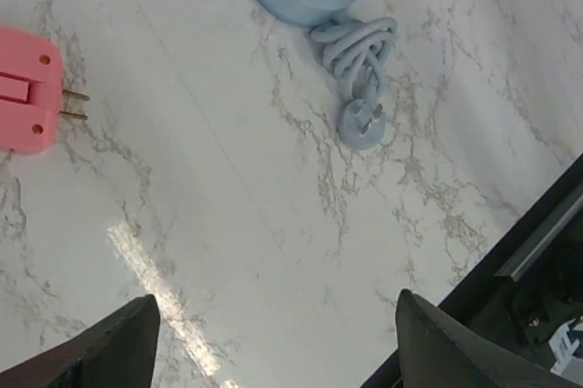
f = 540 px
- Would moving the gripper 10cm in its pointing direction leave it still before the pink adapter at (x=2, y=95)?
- Yes.
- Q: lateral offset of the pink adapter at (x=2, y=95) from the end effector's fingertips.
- 148mm to the left.
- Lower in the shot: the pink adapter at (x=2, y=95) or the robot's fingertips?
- The robot's fingertips.
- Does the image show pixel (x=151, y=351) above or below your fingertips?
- Below.
